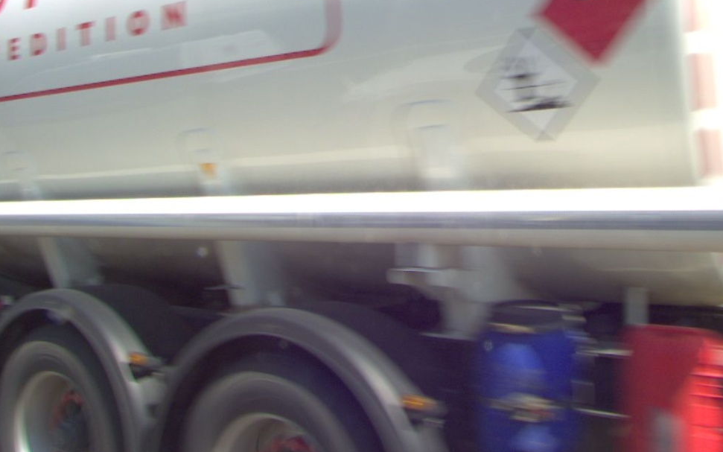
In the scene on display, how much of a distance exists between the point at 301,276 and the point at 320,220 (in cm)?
72

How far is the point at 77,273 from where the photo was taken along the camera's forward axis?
4.38 metres

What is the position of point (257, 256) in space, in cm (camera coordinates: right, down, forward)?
(-43, 12, 316)

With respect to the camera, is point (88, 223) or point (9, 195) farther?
point (9, 195)

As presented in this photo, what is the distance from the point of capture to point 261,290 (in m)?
3.70

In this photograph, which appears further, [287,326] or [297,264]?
[287,326]

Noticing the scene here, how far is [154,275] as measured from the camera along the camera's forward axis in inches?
144

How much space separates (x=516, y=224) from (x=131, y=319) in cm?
206

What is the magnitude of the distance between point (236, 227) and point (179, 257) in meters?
0.74

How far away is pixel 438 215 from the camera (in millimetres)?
2140

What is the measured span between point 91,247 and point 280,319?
103 centimetres

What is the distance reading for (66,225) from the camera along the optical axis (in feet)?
10.9

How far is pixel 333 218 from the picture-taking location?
2.37 metres

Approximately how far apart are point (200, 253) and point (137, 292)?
1305 mm

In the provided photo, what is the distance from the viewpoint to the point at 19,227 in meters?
3.65

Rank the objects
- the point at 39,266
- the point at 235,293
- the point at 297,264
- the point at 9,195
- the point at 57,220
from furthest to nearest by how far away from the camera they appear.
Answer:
the point at 39,266
the point at 9,195
the point at 235,293
the point at 57,220
the point at 297,264

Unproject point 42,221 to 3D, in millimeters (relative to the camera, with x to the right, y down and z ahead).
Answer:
(-1428, -22, 3453)

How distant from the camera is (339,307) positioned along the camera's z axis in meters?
3.93

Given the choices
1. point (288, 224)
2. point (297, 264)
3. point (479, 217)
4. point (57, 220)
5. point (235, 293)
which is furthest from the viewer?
point (235, 293)

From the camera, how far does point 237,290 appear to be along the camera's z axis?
11.8 feet

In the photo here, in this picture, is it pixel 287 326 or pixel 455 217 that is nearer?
pixel 455 217

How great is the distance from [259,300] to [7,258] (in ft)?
5.46

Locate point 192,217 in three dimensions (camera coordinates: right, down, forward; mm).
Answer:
(-669, -33, 3003)
